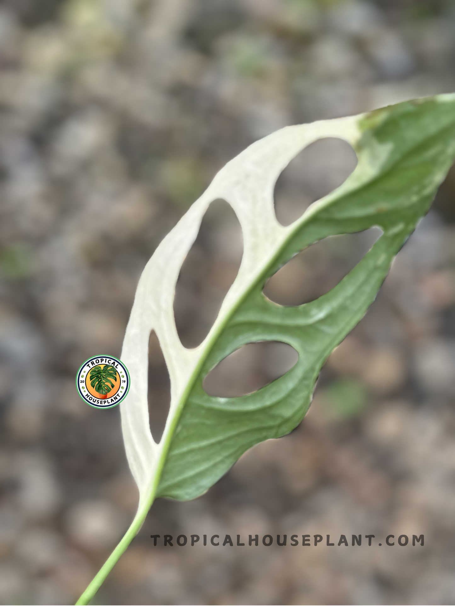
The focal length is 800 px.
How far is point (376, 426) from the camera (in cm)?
26.8
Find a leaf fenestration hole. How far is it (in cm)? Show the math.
Location: (207, 273)
Edges: (185, 346), (229, 204)
Apparent span = √((229 - 185)² + (346 - 204)²) = 149 px
Actual span ≈ 5.2 cm
Distance from the camera = focal length · actual span / apparent span = 800 · 5.2 / 149 = 27.9 cm
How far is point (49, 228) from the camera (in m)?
0.283
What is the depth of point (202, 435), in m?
0.120
